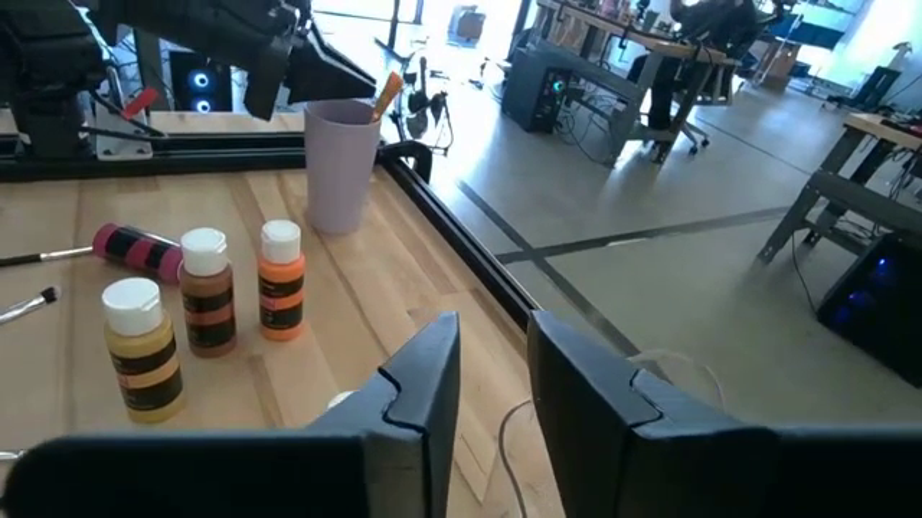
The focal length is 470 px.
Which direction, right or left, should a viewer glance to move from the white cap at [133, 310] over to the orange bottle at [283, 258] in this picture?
right
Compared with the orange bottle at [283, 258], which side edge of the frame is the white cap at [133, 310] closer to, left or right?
left
